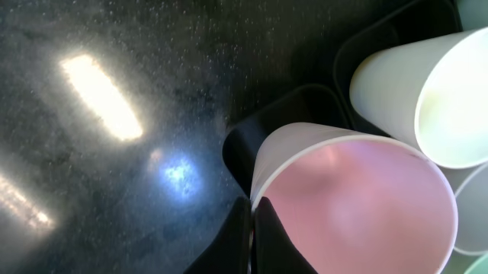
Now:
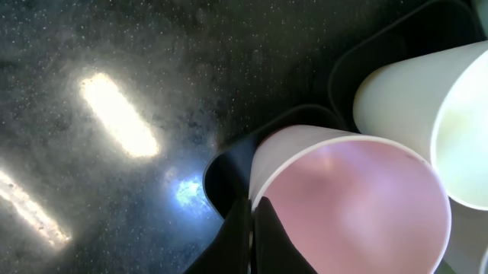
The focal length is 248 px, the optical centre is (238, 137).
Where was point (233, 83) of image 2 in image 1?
[247, 62]
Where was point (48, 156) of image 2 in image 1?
[74, 125]
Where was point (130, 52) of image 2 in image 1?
[154, 29]
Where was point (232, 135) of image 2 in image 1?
[244, 110]
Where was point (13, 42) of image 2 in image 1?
[44, 15]
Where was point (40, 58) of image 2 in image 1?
[69, 31]
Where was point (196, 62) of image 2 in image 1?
[214, 41]
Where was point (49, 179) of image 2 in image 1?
[75, 146]
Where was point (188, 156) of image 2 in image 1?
[204, 127]
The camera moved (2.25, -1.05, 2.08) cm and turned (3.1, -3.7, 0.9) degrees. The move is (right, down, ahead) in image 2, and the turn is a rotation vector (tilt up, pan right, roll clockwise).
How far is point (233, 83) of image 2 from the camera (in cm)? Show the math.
Match in image 1: (247, 62)
Lens distortion: small
Without the rotation = (247, 62) rotated by (-3.1, 3.7, -0.9) degrees = (262, 76)
Shift in x = 262 - 233 = 29 px
Pixels from centre = 262 - 238 = 24 px
Depth = (focal length × move right - pixels from centre × move ahead) / shift = (248 × 2.25 - 24 × 2.08) / 29 = (558 - 49.92) / 29 = 508.08 / 29 = 17.5 cm
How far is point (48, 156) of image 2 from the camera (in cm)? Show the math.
Match in image 1: (74, 125)
Lens distortion: small
Without the rotation = (74, 125) rotated by (-3.1, 3.7, -0.9) degrees = (96, 141)
Shift in x = 96 - 48 = 48 px
Pixels from centre = 96 - 238 = -142 px
Depth = (focal length × move right - pixels from centre × move ahead) / shift = (248 × 2.25 - (-142) × 2.08) / 48 = (558 - (-295.36)) / 48 = 853.36 / 48 = 17.8 cm
